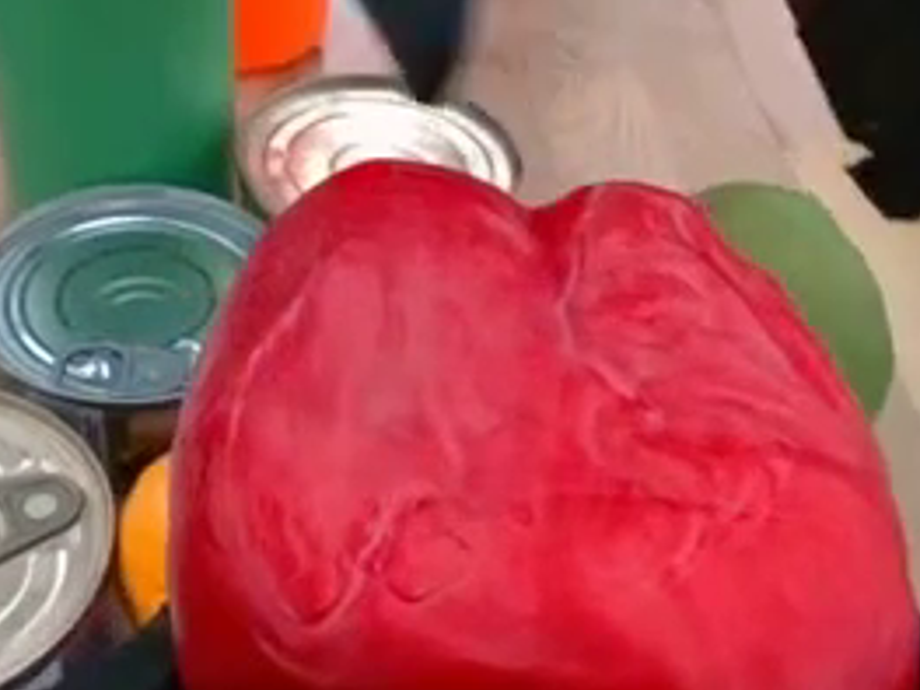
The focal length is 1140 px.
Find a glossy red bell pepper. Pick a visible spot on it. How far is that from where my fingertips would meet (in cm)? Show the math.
Where the fingertips would meet: at (533, 652), depth ≈ 10.9 cm
Glossy red bell pepper: at (540, 576), depth ≈ 8.2 cm
Ahead = object depth - fingertip depth = 8.2 - 10.9 = -2.7 cm
Right of the fingertips ≈ -0.2 cm
Down from the fingertips ≈ -1.0 cm
Distance = √(ahead² + right² + down²) = √((-2.7)² + (-0.2)² + (-1.0)²) = 2.9 cm
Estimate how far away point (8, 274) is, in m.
0.298
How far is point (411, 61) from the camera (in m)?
0.127
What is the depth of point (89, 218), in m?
0.314
